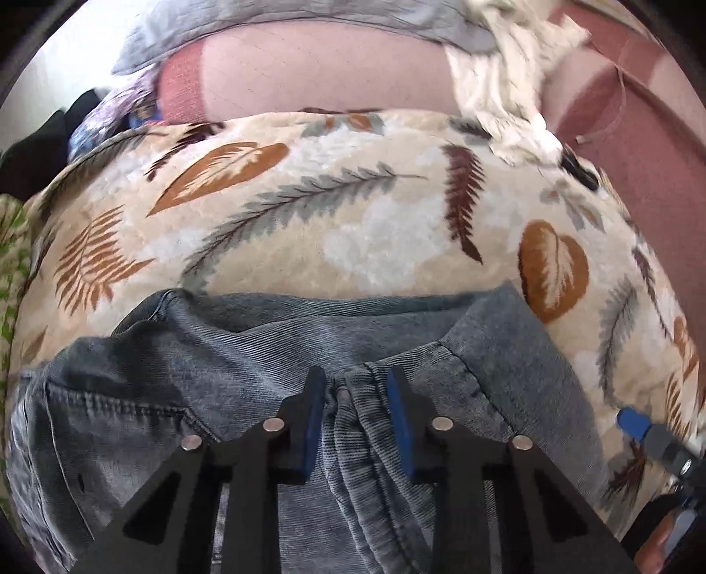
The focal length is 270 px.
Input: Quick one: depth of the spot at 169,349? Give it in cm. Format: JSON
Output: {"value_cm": 13.2}
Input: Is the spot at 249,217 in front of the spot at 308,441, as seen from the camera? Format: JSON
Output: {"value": false}
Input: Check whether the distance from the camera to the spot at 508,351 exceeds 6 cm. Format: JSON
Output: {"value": true}
